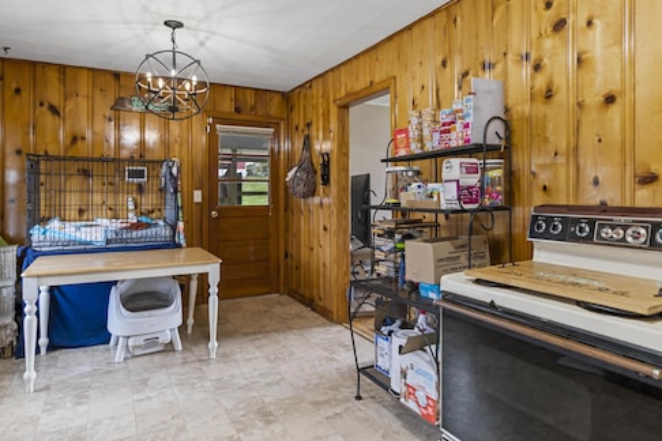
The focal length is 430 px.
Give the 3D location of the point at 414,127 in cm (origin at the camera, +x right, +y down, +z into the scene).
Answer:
(47, -53, 245)

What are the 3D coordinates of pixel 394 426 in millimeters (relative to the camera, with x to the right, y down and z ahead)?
(324, 1059, 2212)

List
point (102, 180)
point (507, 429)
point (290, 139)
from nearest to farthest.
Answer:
point (507, 429), point (102, 180), point (290, 139)

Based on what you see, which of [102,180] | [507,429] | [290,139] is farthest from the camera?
[290,139]

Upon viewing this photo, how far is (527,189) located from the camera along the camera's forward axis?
2199 mm

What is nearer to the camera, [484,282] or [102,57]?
[484,282]

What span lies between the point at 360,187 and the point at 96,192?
277cm

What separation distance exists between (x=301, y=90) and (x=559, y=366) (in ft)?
13.2

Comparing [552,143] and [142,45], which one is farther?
[142,45]

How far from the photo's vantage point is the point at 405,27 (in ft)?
10.1

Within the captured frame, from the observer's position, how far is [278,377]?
9.15 feet

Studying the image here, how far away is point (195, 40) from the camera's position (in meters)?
3.33

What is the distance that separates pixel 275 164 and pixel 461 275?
3655mm

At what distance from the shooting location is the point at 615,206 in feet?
5.98

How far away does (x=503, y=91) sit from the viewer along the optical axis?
7.46 feet

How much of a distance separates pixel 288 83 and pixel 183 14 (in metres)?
1.84

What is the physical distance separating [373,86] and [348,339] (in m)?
2.07

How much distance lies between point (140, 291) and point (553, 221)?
3.08m

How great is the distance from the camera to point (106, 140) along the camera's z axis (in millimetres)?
4140

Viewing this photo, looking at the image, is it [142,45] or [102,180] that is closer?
[142,45]

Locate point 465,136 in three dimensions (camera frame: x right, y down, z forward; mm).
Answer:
(649, -405, 2103)

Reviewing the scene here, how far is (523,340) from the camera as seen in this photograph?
136 centimetres

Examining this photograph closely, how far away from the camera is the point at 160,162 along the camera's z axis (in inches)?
170
